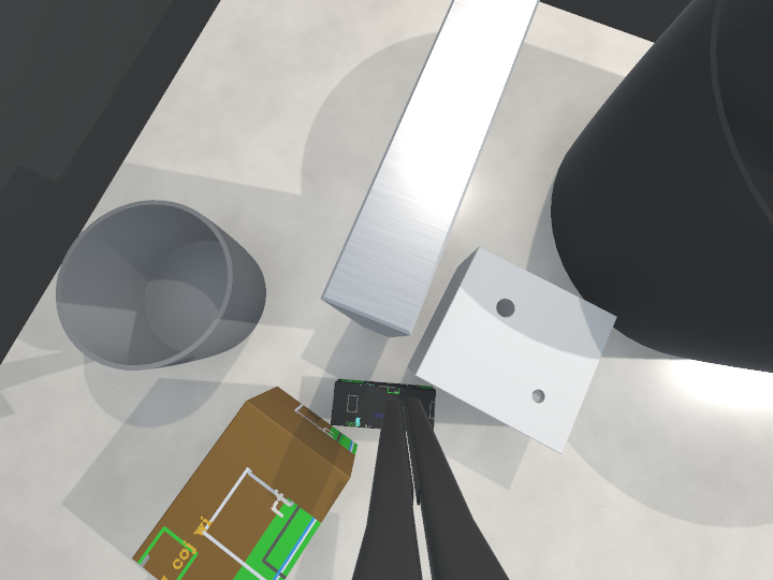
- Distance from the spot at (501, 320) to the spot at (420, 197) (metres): 0.141
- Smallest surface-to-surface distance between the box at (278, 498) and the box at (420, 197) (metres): 0.076
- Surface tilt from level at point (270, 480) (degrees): 0
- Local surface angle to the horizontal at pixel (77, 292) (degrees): 89
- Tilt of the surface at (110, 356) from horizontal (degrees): 87
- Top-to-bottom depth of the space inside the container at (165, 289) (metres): 0.061
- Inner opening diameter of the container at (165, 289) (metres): 0.099
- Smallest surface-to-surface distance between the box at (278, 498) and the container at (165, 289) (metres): 0.042
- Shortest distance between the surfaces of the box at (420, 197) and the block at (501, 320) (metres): 0.023
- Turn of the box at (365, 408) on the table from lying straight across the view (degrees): 5
